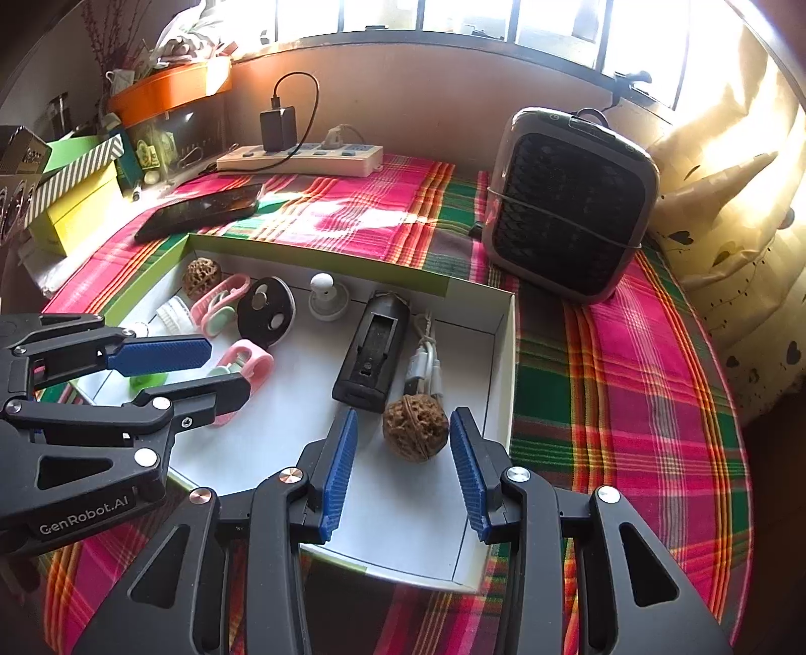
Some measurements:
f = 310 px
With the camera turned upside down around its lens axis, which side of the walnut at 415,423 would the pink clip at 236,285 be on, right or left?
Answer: right
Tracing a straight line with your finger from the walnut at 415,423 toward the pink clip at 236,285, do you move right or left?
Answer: left
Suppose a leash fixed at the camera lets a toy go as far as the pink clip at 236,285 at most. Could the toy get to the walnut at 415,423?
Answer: yes
